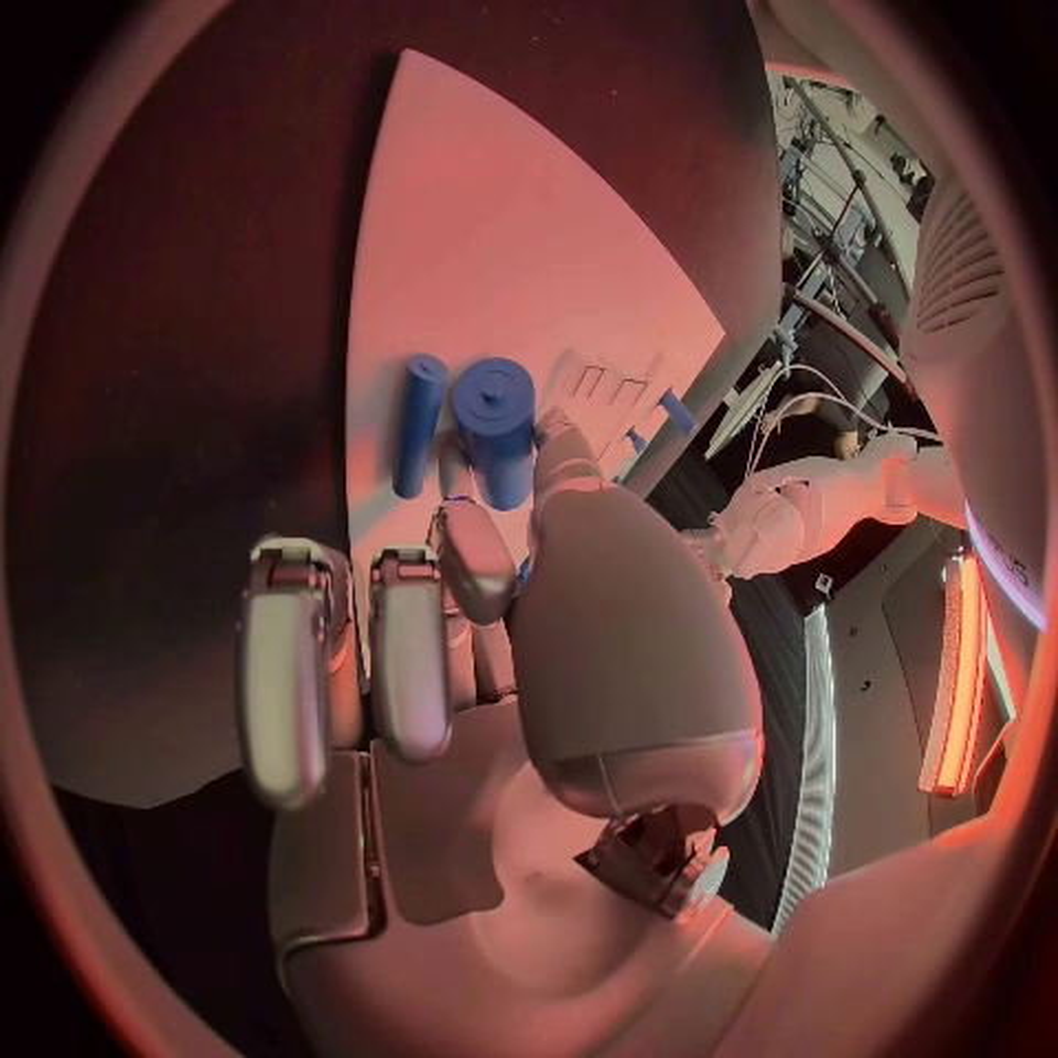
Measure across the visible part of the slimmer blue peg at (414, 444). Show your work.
Actual size ≈ 4.8 cm
Endpoints: (406, 498), (429, 356)
Apparent size = sqrt((429 - 406)^2 + (498 - 356)^2) = 144 px
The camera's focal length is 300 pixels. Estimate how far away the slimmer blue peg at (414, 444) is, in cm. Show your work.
Depth = focal length * actual size / apparent size = 300 * 4.8 / 144 = 10.0 cm
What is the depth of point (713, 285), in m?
0.19
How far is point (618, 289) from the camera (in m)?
0.13
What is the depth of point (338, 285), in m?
0.06
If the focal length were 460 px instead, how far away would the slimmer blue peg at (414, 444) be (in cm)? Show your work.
Depth = focal length * actual size / apparent size = 460 * 4.8 / 144 = 15.3 cm
